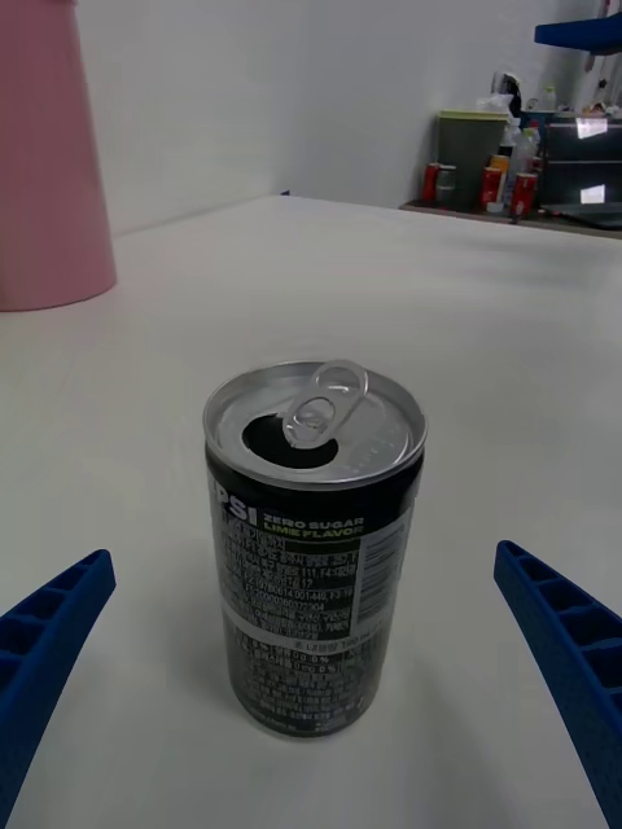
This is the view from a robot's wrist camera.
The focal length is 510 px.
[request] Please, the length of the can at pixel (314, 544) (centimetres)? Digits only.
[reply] 11.1
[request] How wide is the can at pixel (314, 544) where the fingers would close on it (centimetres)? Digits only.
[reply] 4.8
